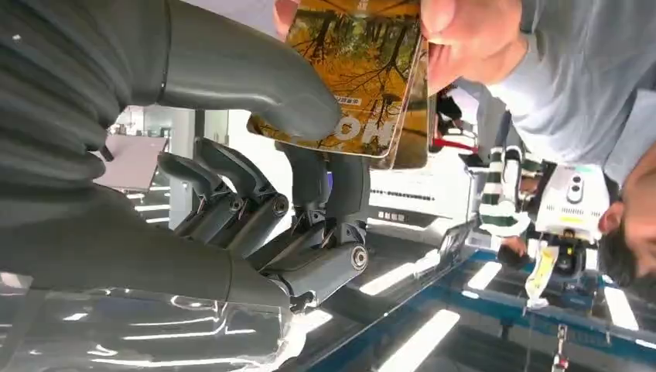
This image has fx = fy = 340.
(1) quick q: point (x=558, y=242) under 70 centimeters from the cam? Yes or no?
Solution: no
